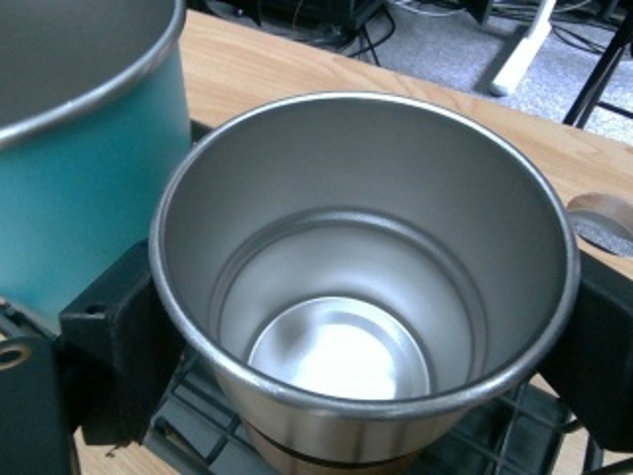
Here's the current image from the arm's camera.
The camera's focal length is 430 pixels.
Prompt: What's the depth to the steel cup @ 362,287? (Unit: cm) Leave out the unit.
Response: 13.5

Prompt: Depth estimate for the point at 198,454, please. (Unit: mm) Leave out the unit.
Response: 162

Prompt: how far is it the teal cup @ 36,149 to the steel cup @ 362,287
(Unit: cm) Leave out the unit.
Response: 9.4

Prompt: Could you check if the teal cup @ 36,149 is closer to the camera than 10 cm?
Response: Yes

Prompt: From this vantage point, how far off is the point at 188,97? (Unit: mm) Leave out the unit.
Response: 337

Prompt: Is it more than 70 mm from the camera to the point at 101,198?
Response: Yes

